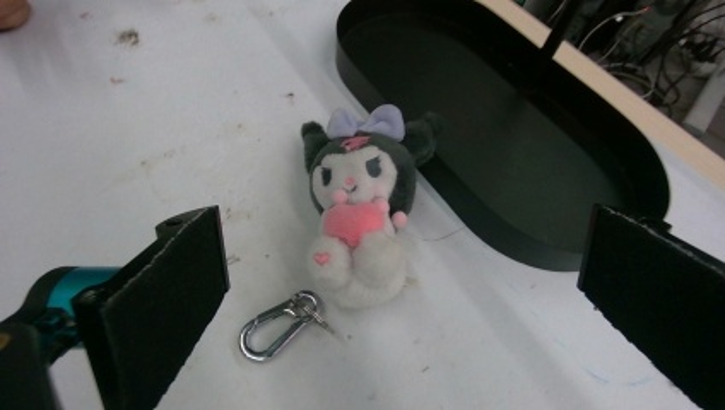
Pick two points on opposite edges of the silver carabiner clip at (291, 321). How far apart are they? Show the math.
True size ≈ 4.5 cm
Opposite edges: (240, 344), (320, 309)
Size in the image = √((320 - 240)² + (344 - 309)²) = 87 px
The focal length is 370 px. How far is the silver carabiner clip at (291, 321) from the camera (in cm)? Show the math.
Depth = focal length · true size / size in the image = 370 · 4.5 / 87 = 19.1 cm
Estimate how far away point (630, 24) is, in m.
1.33
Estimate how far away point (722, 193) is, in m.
0.29
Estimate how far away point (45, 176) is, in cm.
24.1
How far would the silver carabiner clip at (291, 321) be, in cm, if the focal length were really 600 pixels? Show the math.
Depth = focal length · true size / size in the image = 600 · 4.5 / 87 = 31.0 cm
